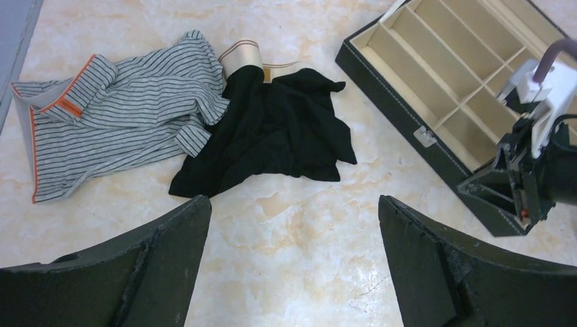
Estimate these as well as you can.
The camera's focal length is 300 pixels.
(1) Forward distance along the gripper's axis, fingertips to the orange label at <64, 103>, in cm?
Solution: 18.4cm
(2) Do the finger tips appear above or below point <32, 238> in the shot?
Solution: above
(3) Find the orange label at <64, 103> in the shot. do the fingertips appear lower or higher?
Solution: lower
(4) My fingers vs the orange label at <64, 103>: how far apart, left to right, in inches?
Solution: left 10.3in
